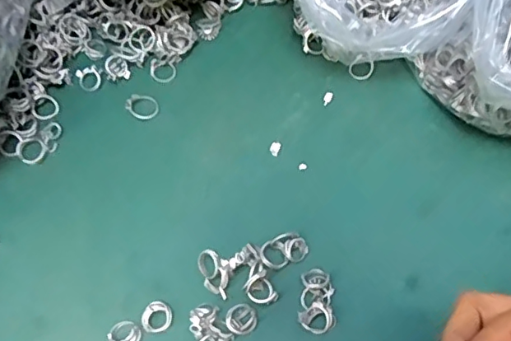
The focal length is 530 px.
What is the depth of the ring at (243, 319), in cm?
37.3
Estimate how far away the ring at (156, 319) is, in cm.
37.4
